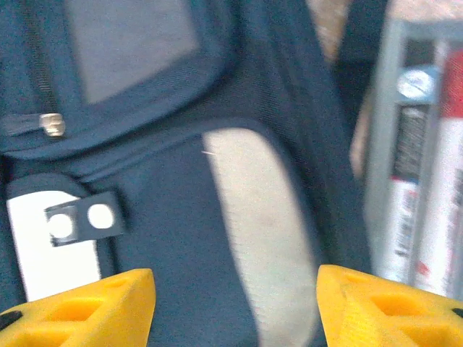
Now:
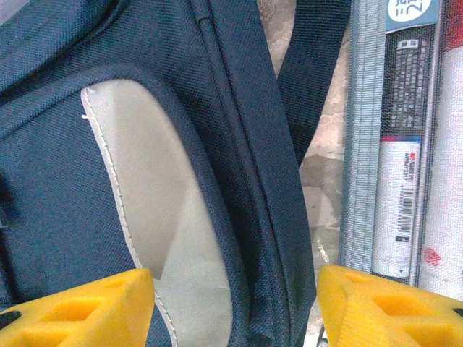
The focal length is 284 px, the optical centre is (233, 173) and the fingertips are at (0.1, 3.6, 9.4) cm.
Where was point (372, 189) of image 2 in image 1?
[380, 214]
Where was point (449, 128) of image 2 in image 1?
[440, 176]
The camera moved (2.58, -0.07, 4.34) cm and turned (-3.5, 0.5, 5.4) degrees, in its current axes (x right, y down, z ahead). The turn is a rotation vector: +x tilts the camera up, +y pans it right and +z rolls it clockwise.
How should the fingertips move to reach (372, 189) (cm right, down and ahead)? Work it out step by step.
Same point in image 1: (380, 214)
Lens distortion: small
With the camera's turn undone = (380, 214) rotated by (3.5, -0.5, -5.4) degrees = (378, 183)
Disparity in x = 378 − 372 = 6 px, too small to triangulate
Depth by eye ≈ 11.8 cm
Right of the camera = (x − centre x) × depth ÷ focal length = (372 − 233) × 11.8 ÷ 284 = 5.8 cm
Down from the camera = (y − centre y) × depth ÷ focal length = (189 − 173) × 11.8 ÷ 284 = 0.7 cm
Offset = (right, down, depth) − fingertips = (5.8, 0.7, 11.8) − (0.1, 3.6, 9.4) = (5.7, -2.9, 2.4) cm
Between the fingers? no
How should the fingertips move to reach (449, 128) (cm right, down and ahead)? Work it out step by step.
Same point in image 1: (440, 176)
Lens distortion: small, but the point shifts too little to triangulate reliably
Depth by eye ≈ 11.0 cm
Right of the camera = (x − centre x) × depth ÷ focal length = (449 − 233) × 11.0 ÷ 284 = 8.4 cm
Down from the camera = (y − centre y) × depth ÷ focal length = (128 − 173) × 11.0 ÷ 284 = -1.7 cm
Offset = (right, down, depth) − fingertips = (8.4, -1.7, 11.0) − (0.1, 3.6, 9.4) = (8.3, -5.3, 1.6) cm
Between the fingers? no
